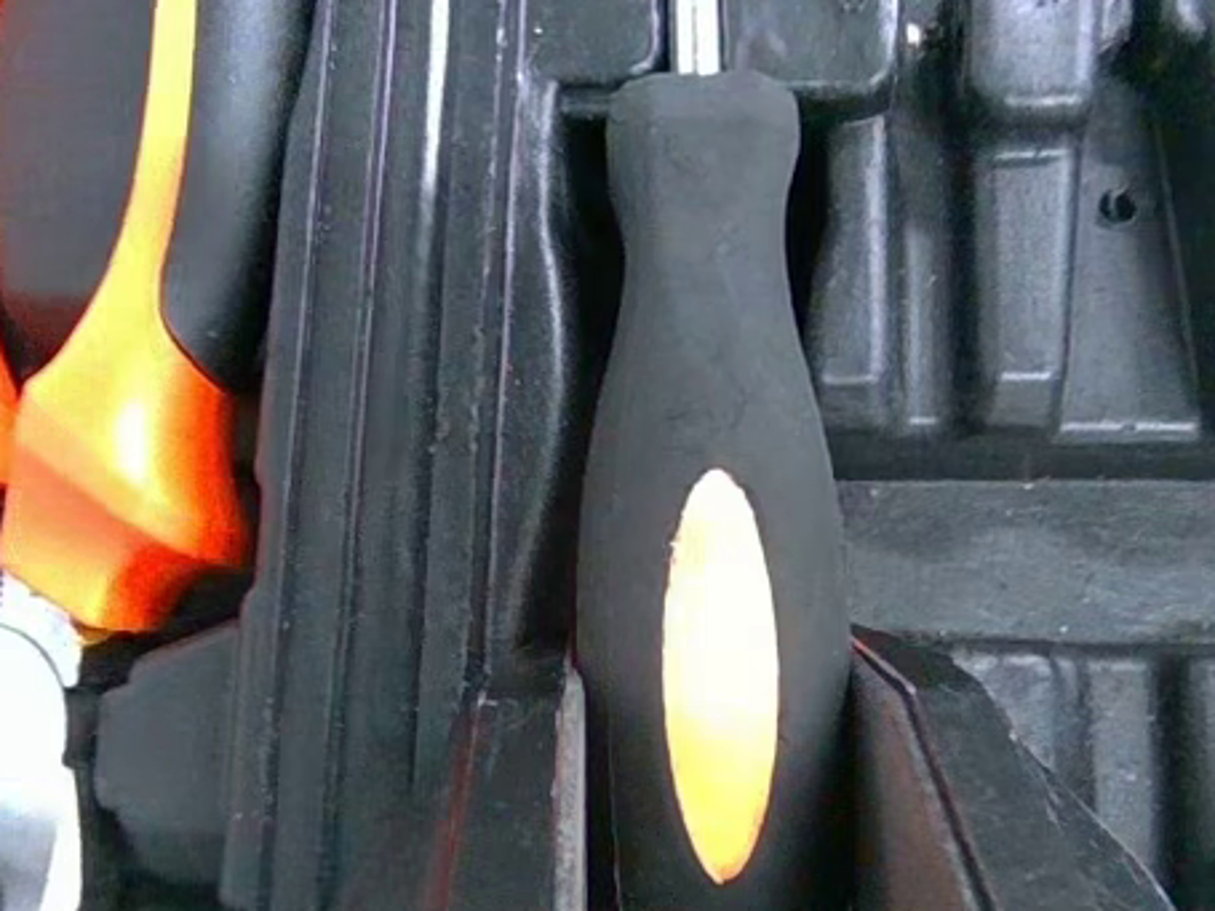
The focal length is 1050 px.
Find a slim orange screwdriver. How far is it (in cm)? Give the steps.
Position in the image: (711, 586)
Opposite edges: (583, 508), (837, 508)
Size in pixels = 837 - 583 = 254 px
Physical size ~ 2.0 cm
Depth = focal length * physical size / size in pixels = 1050 * 2.0 / 254 = 8.3 cm
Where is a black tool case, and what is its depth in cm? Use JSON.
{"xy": [1133, 273], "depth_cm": 9.9}
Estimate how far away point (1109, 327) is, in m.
0.099
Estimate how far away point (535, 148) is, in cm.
9.7
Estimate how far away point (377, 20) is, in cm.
9.7
